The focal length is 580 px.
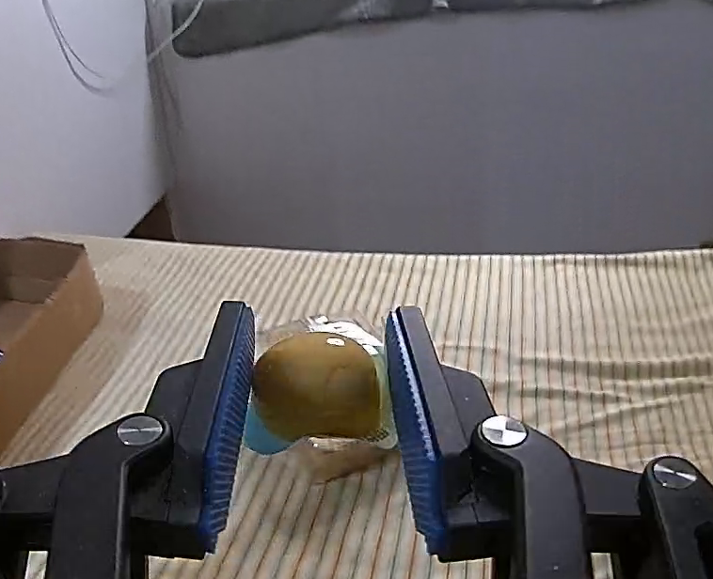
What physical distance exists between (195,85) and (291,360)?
2.837ft

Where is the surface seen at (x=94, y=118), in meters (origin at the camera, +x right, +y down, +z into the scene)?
(-0.360, -0.225, 0.714)

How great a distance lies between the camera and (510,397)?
0.360 meters

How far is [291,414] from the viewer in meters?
0.110

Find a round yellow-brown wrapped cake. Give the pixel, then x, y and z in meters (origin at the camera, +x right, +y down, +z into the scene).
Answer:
[320, 383], at (-0.007, 0.018, 0.108)

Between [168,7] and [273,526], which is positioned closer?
[273,526]

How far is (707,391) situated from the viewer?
33.6 cm

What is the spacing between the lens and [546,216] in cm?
92.1

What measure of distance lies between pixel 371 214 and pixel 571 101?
1.228 ft

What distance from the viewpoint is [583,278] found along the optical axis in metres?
0.453

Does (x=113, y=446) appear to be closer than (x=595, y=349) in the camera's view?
Yes

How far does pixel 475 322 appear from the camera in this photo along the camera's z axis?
1.393 ft

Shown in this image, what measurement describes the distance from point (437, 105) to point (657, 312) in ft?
1.751

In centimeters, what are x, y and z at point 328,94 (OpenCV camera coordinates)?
(-4.1, -29.6, 84.9)

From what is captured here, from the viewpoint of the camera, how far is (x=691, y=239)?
0.913 meters

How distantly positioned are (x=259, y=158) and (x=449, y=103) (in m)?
0.322

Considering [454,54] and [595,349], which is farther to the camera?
[454,54]

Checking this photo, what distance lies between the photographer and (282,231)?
3.290 feet
